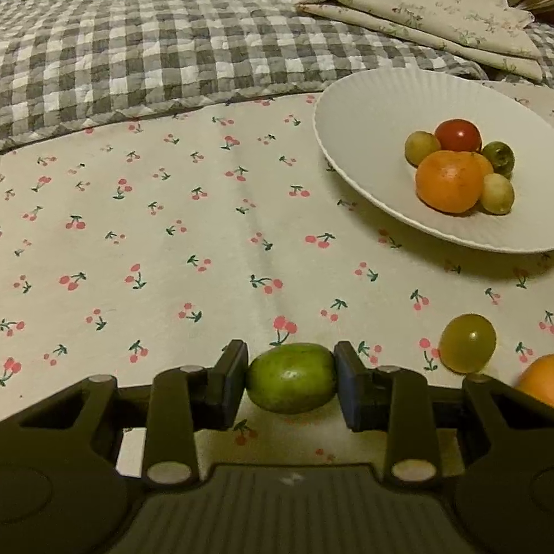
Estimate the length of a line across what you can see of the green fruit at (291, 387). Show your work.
Actual size ≈ 2.6 cm
Edge pixels: (291, 343), (291, 413)
Apparent size = 413 − 343 = 70 px
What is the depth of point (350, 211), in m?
0.263
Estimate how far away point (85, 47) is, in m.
0.306
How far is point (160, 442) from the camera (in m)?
0.070
